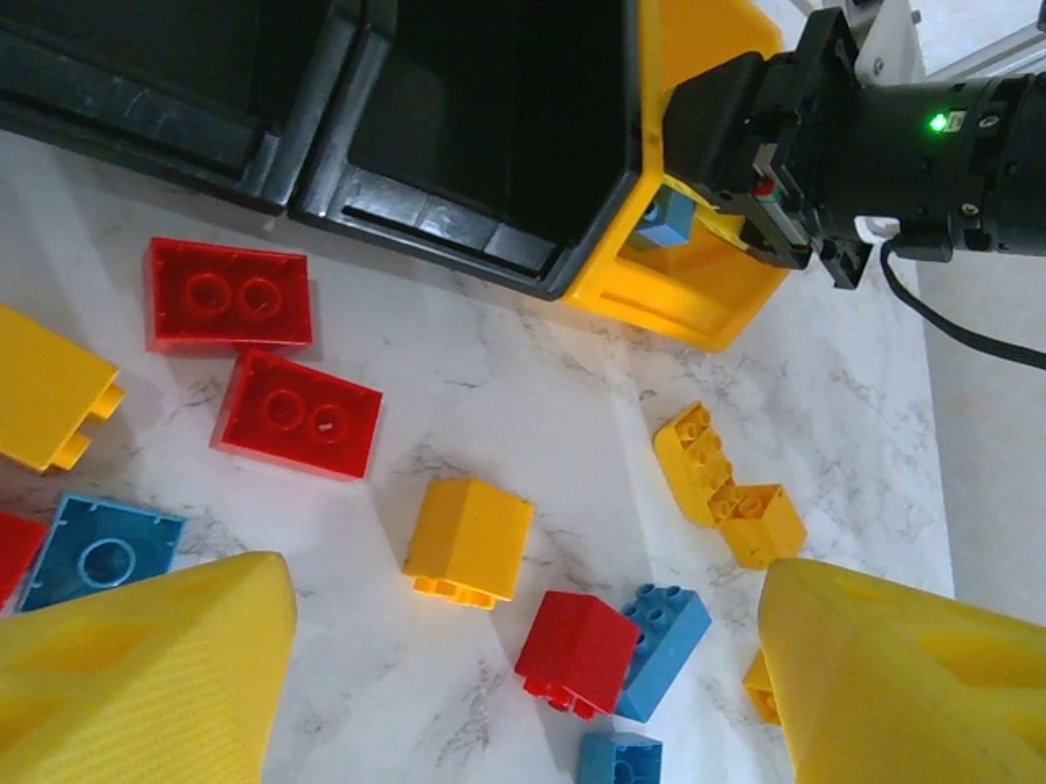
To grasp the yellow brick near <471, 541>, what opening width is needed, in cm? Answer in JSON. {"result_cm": 4.4}
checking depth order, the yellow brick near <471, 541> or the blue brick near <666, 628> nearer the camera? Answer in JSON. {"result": "yellow brick"}
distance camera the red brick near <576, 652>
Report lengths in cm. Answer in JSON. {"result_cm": 25.5}
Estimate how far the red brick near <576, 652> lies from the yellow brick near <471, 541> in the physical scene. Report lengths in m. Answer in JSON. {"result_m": 0.067}
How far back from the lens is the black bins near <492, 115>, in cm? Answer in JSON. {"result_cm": 31.0}
